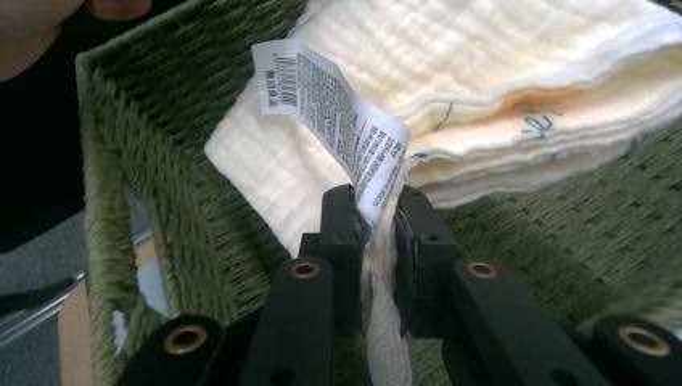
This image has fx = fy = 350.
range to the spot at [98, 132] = 0.169 m
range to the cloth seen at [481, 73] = 0.125 m
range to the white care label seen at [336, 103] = 0.099 m
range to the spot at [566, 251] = 0.196 m
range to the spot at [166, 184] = 0.223 m
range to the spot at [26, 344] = 1.004 m
